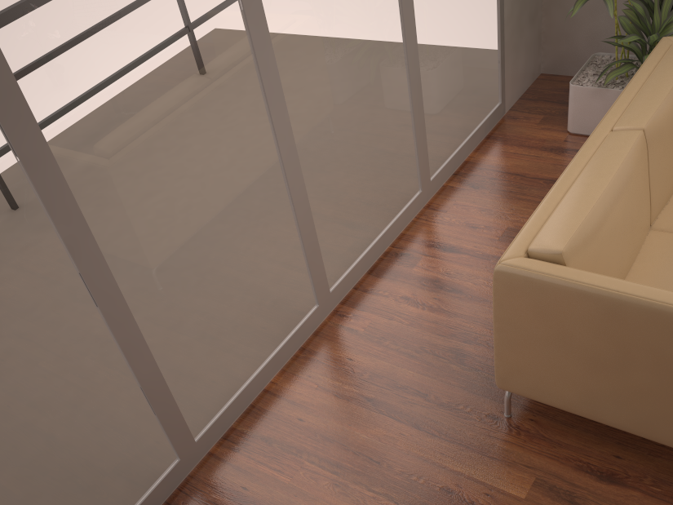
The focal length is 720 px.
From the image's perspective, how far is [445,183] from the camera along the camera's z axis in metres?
4.33

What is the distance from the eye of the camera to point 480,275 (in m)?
3.64

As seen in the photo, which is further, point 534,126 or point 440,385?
point 534,126

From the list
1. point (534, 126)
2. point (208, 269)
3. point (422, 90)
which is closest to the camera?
point (208, 269)

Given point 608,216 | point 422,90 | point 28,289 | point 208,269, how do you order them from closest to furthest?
point 28,289, point 608,216, point 208,269, point 422,90

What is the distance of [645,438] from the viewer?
2730mm

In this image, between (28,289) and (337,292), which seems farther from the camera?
(337,292)

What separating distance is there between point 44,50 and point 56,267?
2.04 ft

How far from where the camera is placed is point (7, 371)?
6.94 ft

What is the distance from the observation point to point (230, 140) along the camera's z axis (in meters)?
2.72

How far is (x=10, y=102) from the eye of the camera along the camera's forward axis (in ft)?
6.44

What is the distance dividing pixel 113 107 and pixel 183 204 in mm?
455

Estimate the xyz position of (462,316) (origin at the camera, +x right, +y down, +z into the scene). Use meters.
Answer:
(0.60, 0.30, 3.43)

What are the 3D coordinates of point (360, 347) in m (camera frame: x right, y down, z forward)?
(0.12, 0.45, 3.37)

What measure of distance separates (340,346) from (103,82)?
169 cm

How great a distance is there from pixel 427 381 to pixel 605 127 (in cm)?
126

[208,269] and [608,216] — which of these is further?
[208,269]

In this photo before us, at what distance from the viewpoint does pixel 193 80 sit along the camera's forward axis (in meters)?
2.51

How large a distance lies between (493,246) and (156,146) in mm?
1991

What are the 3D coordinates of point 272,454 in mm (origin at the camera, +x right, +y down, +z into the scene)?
(-268, 851, 2956)

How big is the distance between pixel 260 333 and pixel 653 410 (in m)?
1.58

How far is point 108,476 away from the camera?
8.38 ft

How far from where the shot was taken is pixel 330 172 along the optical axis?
3.32m
